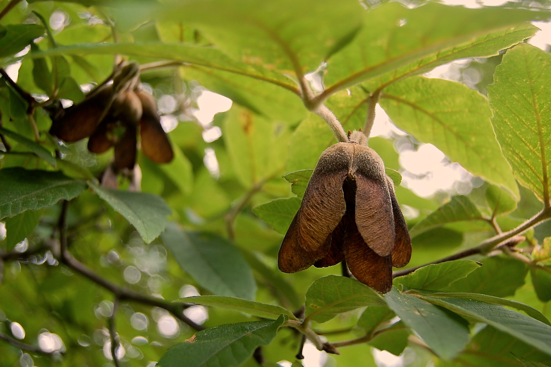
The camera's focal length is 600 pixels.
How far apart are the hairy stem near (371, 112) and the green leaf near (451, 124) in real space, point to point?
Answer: 3.5cm
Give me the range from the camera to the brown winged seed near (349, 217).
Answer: 17.1cm
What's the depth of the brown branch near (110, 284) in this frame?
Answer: 29.7cm
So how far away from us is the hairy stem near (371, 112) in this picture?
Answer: 20.9cm
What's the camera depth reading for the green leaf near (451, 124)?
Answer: 22.3cm
